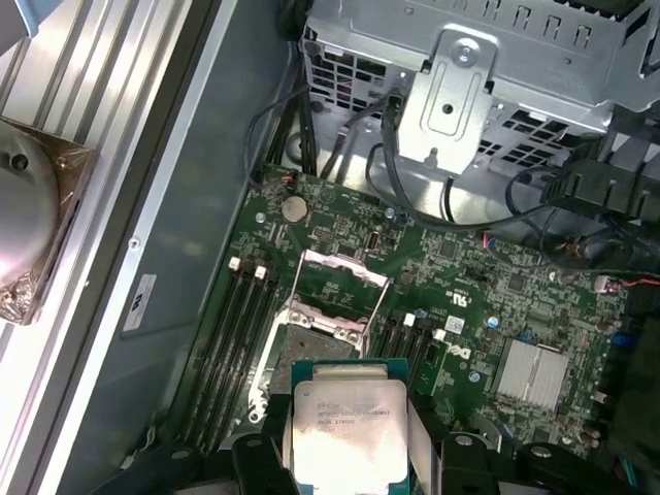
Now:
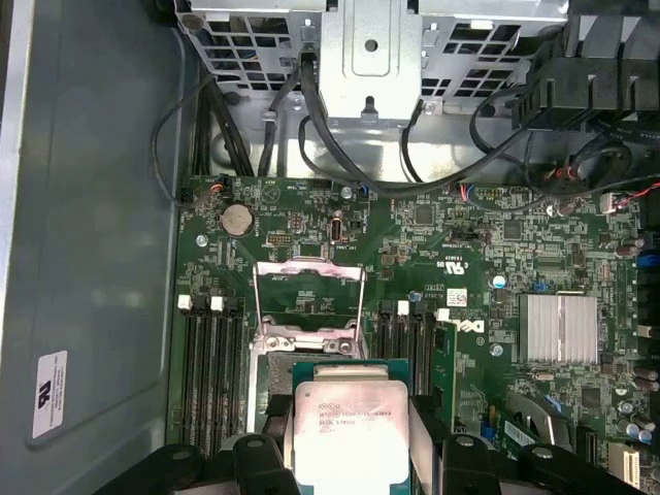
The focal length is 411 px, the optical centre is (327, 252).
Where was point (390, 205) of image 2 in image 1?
[422, 233]
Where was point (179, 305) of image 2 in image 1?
[230, 265]
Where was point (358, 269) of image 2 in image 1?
[384, 278]
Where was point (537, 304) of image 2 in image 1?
[519, 349]
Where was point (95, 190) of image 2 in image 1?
[208, 160]
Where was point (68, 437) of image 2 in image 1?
[138, 339]
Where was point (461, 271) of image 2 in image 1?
[464, 304]
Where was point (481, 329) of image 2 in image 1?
[466, 356]
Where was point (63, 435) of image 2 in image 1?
[136, 337]
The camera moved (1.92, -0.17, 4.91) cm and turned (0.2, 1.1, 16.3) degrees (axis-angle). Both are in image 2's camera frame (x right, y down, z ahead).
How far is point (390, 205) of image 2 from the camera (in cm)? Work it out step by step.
Same point in image 1: (422, 233)
Lens distortion: small
Corrected for the turn = (422, 233) rotated by (-0.2, -1.1, -16.3) degrees = (405, 210)
Parallax in x = 405 - 390 = 15 px
Pixels from centre = 405 - 327 = 78 px
Depth = (focal length * move right - pixels from centre * move ahead) / parallax = (411 * 1.92 - 78 * 4.91) / 15 = (789.12 - 382.98) / 15 = 406.14 / 15 = 27.1 cm
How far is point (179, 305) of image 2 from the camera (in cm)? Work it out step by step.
Same point in image 1: (230, 265)
Lens distortion: small
Corrected for the turn = (230, 265) rotated by (-0.2, -1.1, -16.3) degrees = (230, 294)
Parallax in x = 230 - 179 = 51 px
Pixels from centre = 230 - 327 = -97 px
Depth = (focal length * move right - pixels from centre * move ahead) / parallax = (411 * 1.92 - (-97) * 4.91) / 51 = (789.12 - (-476.27)) / 51 = 1265.39 / 51 = 24.8 cm
